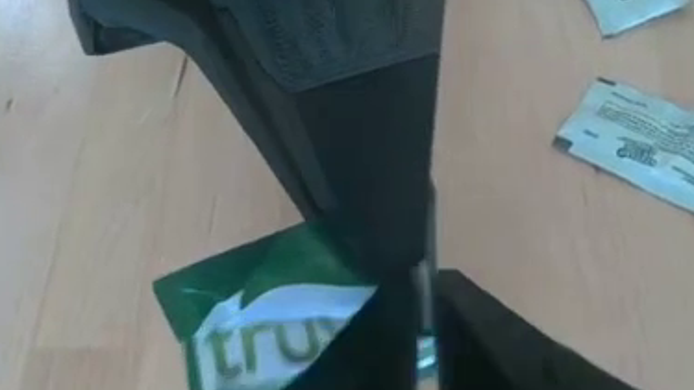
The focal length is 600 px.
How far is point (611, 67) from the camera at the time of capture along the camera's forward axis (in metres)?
0.222

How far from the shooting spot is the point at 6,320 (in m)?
0.235

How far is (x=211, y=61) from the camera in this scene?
0.374 feet

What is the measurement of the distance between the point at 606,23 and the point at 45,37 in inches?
10.30

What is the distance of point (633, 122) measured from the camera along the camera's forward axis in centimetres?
20.9

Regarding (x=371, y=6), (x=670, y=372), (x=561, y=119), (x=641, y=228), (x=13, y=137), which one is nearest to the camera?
(x=371, y=6)

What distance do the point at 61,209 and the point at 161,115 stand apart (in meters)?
0.057

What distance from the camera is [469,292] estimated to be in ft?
0.311

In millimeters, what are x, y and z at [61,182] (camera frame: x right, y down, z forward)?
(-122, -5, 260)

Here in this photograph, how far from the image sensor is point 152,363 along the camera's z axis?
0.213m

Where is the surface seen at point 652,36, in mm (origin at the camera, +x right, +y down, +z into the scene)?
(115, -60, 224)

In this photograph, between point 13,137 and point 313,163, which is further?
point 13,137

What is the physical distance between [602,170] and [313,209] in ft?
0.443

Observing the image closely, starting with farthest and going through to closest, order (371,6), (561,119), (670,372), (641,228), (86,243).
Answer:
(86,243) > (561,119) > (641,228) > (670,372) > (371,6)

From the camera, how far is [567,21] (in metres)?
0.236

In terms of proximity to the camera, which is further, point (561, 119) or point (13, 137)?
point (13, 137)

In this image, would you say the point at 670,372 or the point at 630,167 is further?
the point at 630,167

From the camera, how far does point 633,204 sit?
19.7 centimetres

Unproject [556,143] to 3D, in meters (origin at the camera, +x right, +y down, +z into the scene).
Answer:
(0.075, -0.018, 0.214)

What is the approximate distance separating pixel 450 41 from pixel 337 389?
20.4cm

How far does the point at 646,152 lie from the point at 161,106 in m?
0.195

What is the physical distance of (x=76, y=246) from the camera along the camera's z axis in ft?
0.798
